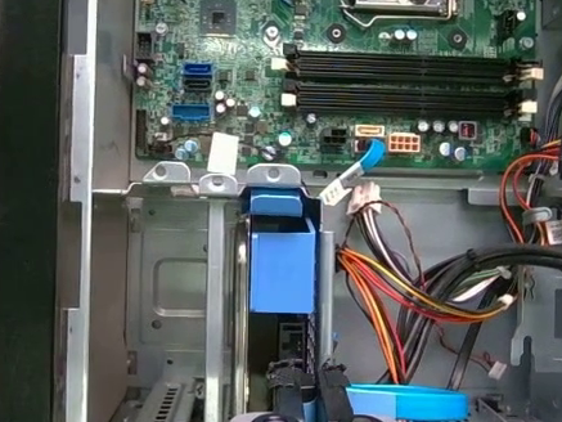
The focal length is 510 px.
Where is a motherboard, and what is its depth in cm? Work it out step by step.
Pixel: (319, 17)
Endpoints: (136, 25), (535, 25)
Size in pixels = 535 - 136 = 399 px
Actual size ≈ 24.9 cm
Distance from the camera = focal length * actual size / size in pixels = 510 * 24.9 / 399 = 31.8 cm
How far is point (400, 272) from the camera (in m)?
0.289
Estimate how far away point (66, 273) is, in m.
0.152
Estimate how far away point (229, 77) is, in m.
0.309
